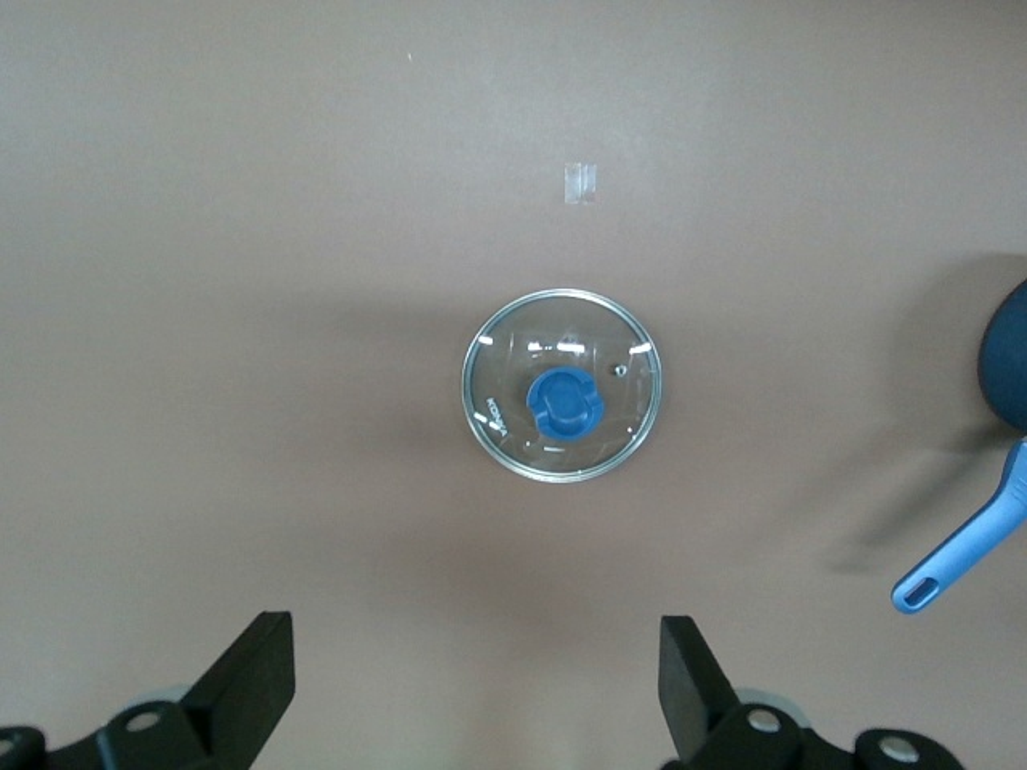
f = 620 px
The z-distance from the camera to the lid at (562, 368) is 488 mm.
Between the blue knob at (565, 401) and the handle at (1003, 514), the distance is 349 mm.
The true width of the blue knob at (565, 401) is 53 mm.
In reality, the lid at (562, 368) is 170 mm wide.
